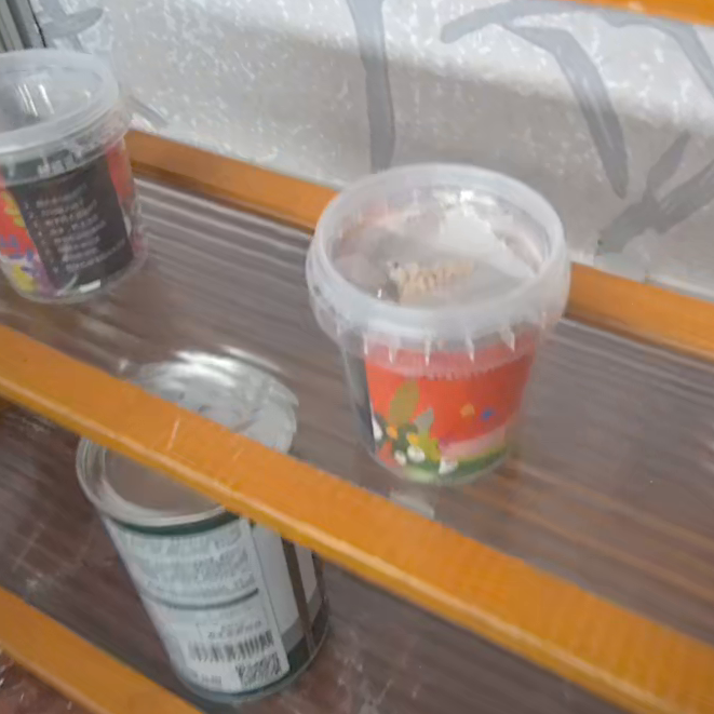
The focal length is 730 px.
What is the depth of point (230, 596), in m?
0.267
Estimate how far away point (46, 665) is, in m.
0.321
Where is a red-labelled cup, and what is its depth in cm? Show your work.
Pixel: (440, 271)
Opposite edges: (369, 450), (478, 168)
Size in pixels = sqrt((478 - 369)^2 + (450 - 168)^2) = 302 px
True size: about 8.4 cm
Distance from the camera = focal length * true size / size in pixels = 730 * 8.4 / 302 = 20.3 cm
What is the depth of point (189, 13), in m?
0.621
